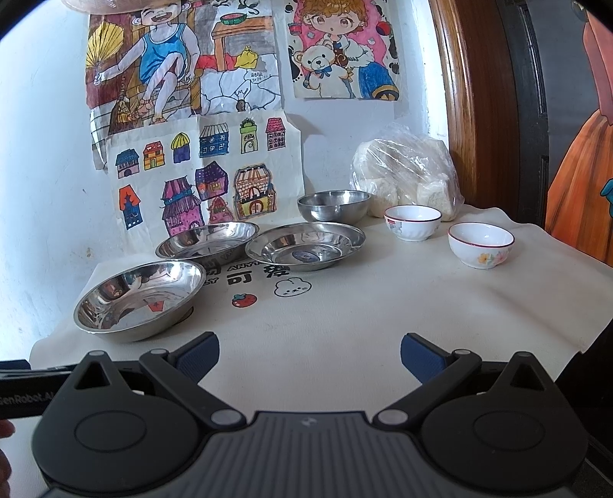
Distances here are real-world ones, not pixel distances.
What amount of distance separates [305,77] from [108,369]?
57.3 cm

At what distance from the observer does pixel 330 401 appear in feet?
0.51

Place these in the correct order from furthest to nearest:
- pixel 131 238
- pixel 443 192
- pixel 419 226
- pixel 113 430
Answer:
1. pixel 131 238
2. pixel 443 192
3. pixel 419 226
4. pixel 113 430

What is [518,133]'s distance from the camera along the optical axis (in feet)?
1.74

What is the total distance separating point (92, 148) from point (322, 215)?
44.9 centimetres

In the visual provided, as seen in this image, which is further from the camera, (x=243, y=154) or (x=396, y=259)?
(x=243, y=154)

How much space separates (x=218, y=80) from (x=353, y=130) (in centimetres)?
29.2

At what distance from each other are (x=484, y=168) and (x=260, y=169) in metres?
0.48

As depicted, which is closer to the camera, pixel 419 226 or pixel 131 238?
pixel 419 226

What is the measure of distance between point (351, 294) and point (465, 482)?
0.774 feet

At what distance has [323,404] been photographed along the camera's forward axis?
15.4cm

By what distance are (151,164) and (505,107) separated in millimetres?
794

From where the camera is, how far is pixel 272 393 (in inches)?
6.55

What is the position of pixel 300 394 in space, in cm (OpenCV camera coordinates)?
(-0.6, 8.0, 16.4)

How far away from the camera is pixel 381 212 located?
496 millimetres

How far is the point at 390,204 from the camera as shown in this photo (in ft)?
1.61

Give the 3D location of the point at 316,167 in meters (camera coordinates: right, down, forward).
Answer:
(0.013, -0.195, 0.545)

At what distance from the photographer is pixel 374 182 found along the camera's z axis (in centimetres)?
48.1

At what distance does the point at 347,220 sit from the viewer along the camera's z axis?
0.43 metres

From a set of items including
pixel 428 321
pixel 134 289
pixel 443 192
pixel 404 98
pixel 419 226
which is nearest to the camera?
pixel 428 321

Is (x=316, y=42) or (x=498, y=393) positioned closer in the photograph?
(x=498, y=393)

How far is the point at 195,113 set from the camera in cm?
43.3

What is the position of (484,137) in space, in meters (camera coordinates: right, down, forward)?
(0.382, -0.282, 0.492)
